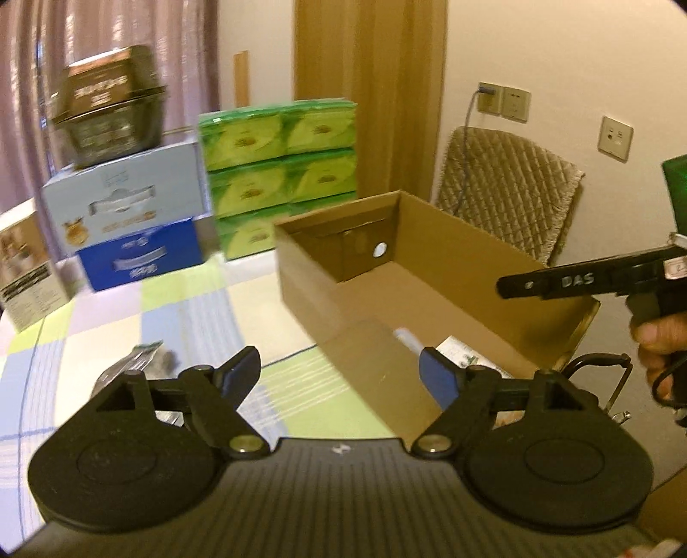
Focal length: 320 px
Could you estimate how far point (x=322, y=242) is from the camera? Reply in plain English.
The z-distance from the camera to point (x=322, y=242) is 43.6 centimetres.
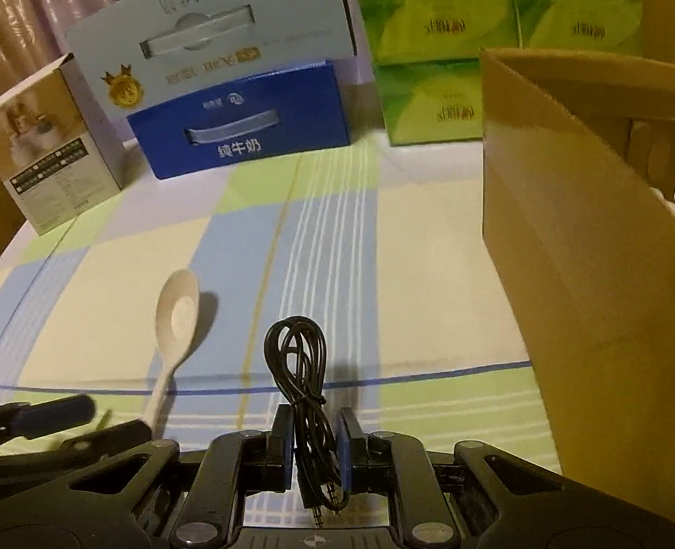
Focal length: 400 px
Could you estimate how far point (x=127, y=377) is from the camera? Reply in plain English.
The z-distance from the camera to point (x=127, y=377) is 23.3 centimetres.
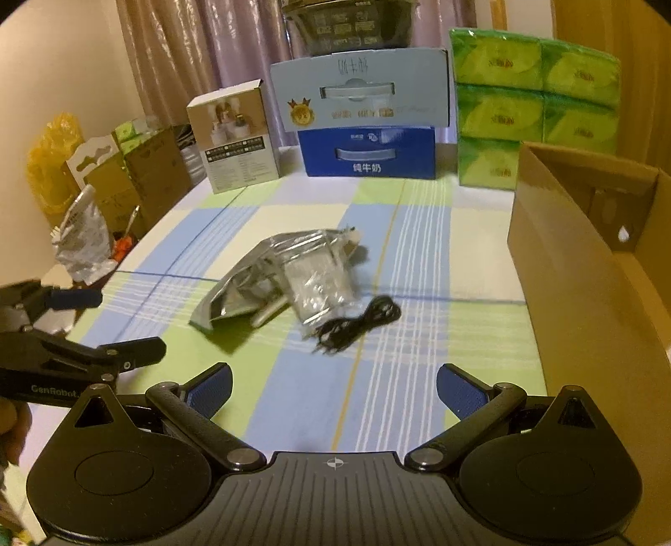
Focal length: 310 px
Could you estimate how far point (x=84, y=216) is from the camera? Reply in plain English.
The z-distance from the camera to point (x=84, y=216) is 84.9 centimetres.
